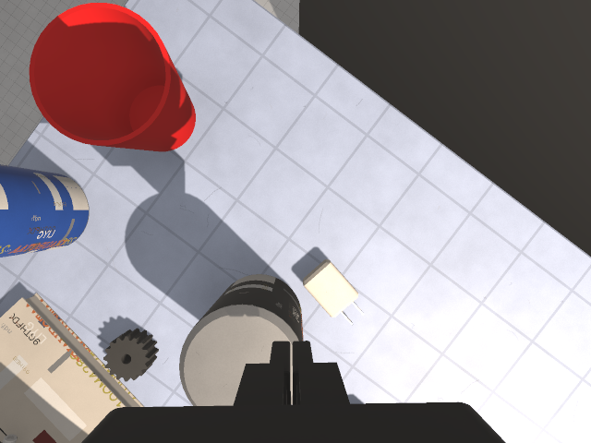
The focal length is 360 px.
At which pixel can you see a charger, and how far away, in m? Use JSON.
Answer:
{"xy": [331, 289], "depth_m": 0.295}

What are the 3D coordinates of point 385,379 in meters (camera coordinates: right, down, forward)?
(0.080, 0.141, 0.317)

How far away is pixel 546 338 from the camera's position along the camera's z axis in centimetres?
31.6

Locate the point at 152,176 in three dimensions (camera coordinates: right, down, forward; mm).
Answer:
(-125, -39, 312)

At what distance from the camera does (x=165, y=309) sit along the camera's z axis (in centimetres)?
31.5

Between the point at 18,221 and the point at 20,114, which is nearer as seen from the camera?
the point at 18,221

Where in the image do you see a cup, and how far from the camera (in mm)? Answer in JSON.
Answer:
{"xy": [110, 80], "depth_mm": 272}

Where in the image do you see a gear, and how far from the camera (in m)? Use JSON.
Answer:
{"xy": [131, 354], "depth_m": 0.295}

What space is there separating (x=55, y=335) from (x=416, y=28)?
1.938ft

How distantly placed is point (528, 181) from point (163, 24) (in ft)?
2.34

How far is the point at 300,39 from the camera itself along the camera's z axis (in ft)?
1.01

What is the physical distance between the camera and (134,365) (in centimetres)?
29.6

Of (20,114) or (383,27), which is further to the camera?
(20,114)

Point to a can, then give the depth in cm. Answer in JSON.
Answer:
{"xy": [238, 338], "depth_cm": 20.5}

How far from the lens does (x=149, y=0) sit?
0.31 metres

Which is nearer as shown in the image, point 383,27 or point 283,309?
point 283,309

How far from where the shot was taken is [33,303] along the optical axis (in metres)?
0.31

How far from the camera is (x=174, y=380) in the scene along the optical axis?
317 mm

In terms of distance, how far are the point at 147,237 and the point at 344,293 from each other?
0.585 feet

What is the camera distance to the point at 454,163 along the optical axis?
312 mm

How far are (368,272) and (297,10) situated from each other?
0.89 m
